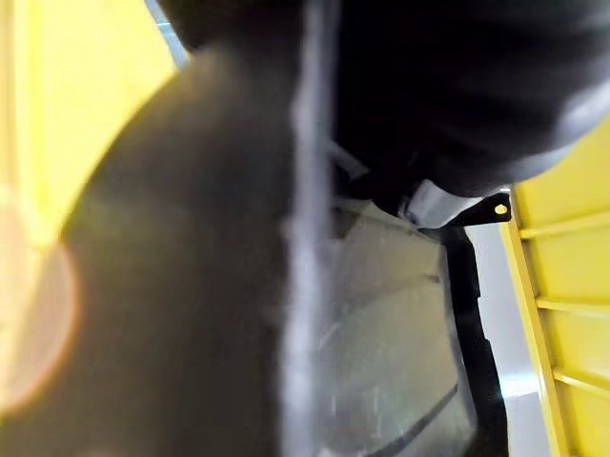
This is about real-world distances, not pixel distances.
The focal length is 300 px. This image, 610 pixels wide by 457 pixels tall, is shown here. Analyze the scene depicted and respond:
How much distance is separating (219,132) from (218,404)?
2.13 inches

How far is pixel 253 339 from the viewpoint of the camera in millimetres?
61

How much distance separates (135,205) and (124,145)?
15 millimetres

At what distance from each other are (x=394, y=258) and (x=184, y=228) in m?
0.066

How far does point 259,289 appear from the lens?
0.064 meters

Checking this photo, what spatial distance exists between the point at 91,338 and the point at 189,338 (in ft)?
0.087

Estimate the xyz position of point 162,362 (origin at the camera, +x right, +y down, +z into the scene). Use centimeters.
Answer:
(-3.0, 2.4, 6.1)

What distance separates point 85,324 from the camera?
0.230 feet

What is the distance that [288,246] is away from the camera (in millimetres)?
68

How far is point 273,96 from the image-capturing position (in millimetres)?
60

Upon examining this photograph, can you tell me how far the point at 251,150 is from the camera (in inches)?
2.50

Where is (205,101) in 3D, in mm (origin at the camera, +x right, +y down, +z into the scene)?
(-22, -30, 63)

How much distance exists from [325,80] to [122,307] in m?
0.065

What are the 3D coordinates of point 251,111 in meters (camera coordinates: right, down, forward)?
(-0.013, -0.028, 0.062)

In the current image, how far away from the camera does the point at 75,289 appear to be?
7.4 centimetres

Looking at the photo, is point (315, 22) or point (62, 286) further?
point (62, 286)

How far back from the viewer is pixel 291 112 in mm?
62

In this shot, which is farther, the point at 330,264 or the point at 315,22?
the point at 330,264

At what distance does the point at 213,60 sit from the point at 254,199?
2.9 cm

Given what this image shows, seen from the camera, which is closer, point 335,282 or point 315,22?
point 315,22

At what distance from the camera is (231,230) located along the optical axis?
0.211 feet
